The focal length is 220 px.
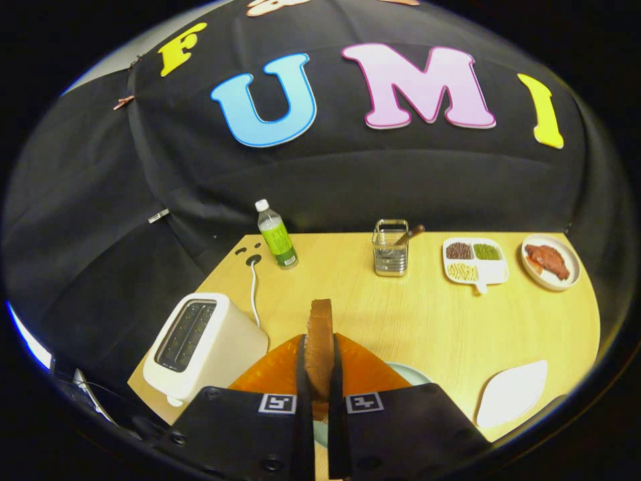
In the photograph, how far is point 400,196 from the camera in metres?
0.597

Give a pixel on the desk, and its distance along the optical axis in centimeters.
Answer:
[436, 321], 34.4 centimeters

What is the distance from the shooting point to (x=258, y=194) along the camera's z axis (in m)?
0.736

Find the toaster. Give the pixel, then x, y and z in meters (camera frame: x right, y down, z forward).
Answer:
(201, 344), at (-0.153, 0.151, 0.221)

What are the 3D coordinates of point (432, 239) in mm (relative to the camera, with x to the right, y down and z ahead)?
(317, -6, 566)

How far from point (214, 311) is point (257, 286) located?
0.278 metres

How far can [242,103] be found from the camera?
1.688 ft

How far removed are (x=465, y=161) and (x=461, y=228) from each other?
9.78 inches

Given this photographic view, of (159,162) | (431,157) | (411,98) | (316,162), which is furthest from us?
(159,162)

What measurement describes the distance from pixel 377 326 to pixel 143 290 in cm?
91.2

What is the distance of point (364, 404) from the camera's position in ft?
0.188

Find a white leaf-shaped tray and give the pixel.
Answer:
[512,393]

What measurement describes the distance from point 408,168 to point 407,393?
0.598 m

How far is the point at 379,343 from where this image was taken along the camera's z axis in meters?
0.337

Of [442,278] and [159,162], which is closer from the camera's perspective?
[442,278]

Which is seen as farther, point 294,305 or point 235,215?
point 235,215

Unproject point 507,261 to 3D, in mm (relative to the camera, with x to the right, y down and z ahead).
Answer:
(467, 53, 397)

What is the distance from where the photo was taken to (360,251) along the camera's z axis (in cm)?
59.7

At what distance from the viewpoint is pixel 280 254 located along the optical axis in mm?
565

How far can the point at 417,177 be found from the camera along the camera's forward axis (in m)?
0.544
